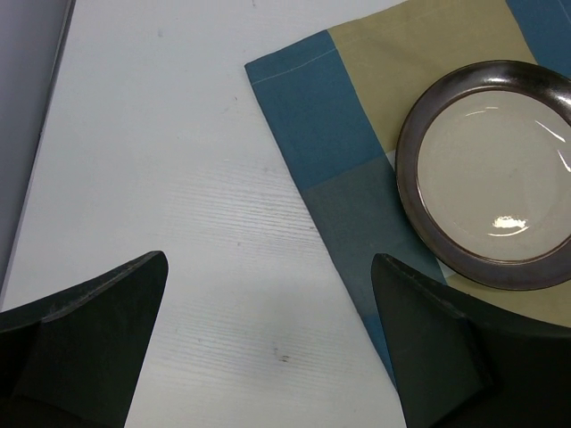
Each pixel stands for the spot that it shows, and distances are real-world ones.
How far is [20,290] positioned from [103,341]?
0.325m

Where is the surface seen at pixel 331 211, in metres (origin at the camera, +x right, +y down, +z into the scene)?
(0.049, -0.008, 0.348)

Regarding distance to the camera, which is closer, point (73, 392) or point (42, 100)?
point (73, 392)

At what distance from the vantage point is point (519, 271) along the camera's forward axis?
0.322 meters

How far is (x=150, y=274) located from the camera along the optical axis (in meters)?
0.131

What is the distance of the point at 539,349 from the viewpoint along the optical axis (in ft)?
0.173

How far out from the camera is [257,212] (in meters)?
0.351

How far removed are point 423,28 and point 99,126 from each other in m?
0.360

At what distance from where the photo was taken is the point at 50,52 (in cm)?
38.7

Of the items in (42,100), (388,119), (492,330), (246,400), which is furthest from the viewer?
(42,100)

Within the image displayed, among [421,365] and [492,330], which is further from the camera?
[421,365]

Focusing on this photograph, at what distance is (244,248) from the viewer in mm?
347

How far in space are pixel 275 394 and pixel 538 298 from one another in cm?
27.2

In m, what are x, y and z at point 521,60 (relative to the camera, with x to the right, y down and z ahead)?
(0.255, -0.170, 0.366)

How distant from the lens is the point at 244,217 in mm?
350

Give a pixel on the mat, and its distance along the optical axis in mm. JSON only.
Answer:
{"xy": [330, 116], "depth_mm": 359}

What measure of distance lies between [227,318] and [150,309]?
216mm

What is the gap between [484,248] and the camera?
1.093 feet
